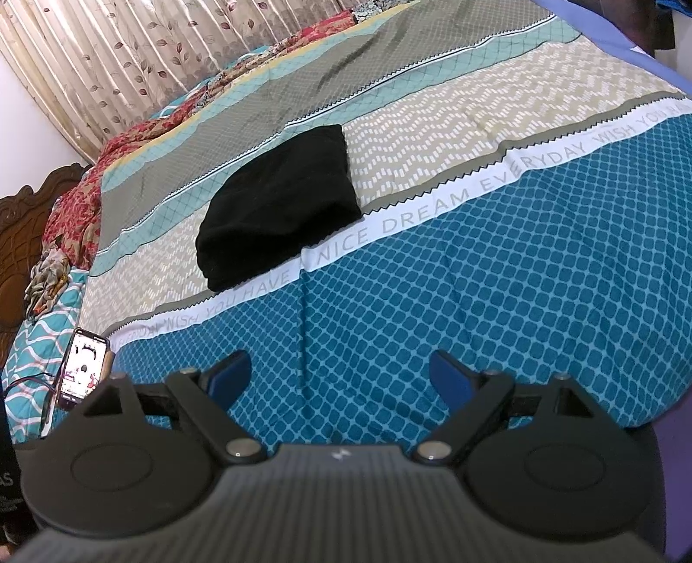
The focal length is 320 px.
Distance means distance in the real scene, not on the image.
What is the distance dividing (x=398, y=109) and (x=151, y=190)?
0.593 metres

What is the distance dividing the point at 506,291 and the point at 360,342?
0.117 metres

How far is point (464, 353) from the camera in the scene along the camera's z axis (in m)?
0.200

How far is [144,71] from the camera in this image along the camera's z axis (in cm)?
96.6

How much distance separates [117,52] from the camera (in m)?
0.888

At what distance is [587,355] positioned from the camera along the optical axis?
0.491ft

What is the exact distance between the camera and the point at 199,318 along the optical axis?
38.6 centimetres

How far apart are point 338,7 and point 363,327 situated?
1.177 meters

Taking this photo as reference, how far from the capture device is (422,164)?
0.354m

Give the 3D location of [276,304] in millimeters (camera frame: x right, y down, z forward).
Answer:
(-67, 26, 325)

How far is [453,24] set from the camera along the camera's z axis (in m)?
0.454

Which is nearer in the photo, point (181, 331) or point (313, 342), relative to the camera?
point (313, 342)

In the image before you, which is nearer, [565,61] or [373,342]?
[373,342]

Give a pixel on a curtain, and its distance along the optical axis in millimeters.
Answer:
(129, 65), 954 millimeters

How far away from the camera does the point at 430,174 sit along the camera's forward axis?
0.336m

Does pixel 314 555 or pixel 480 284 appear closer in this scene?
pixel 314 555

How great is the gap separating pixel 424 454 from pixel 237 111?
2.455 ft

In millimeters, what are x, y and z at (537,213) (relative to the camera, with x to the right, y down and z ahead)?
(163, -55, 230)
